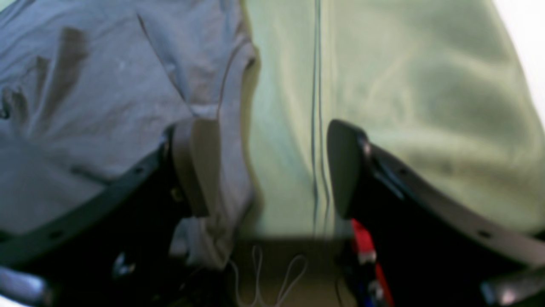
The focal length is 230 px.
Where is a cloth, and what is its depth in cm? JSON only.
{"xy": [400, 66], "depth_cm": 20.7}
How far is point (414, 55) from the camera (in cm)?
20.9
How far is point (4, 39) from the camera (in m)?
0.266
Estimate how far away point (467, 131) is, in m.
0.182
